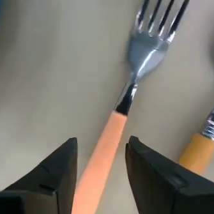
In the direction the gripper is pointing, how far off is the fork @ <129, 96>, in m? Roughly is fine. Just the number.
0.03
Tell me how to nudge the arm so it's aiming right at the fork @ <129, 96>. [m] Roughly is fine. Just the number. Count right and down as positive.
0.02, -0.02
